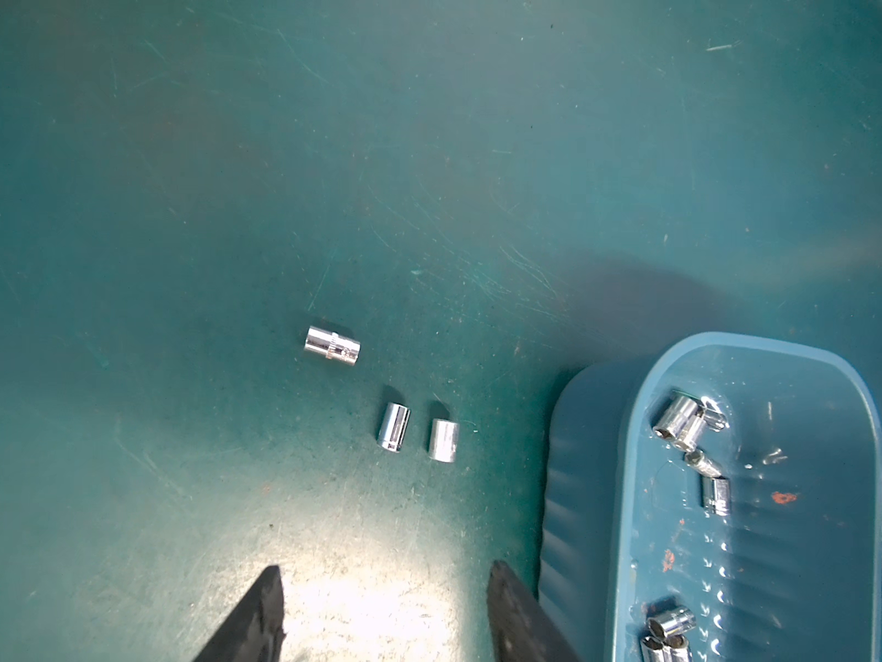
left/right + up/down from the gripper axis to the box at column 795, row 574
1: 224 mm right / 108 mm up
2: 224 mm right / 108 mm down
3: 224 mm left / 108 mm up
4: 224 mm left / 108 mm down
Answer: 2
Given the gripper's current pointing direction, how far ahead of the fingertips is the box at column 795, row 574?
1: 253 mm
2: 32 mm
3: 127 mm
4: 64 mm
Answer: 4
